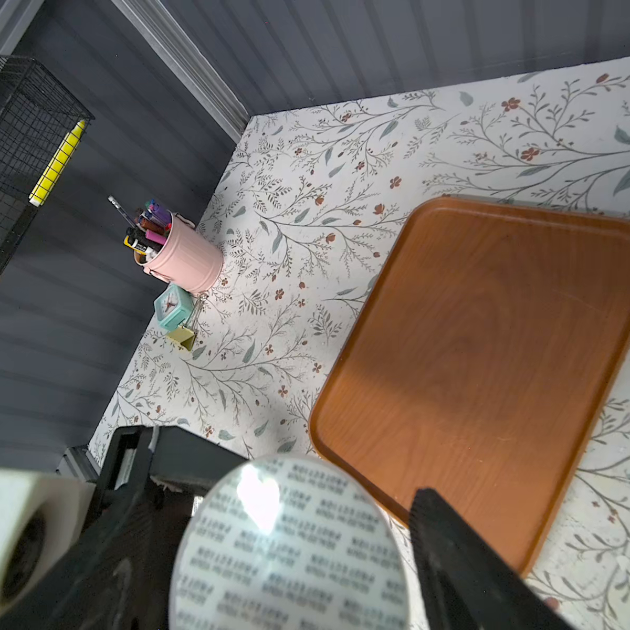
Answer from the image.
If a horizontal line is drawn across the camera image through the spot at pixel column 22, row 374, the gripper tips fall below it.
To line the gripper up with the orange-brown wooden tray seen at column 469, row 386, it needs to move 17.0 cm to the right.
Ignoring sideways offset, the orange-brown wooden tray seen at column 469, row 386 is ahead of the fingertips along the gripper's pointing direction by 20.3 cm.
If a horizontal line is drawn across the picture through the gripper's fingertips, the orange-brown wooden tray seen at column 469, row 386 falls above it.
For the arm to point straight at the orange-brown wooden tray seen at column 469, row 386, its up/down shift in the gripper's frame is 11.8 cm down.
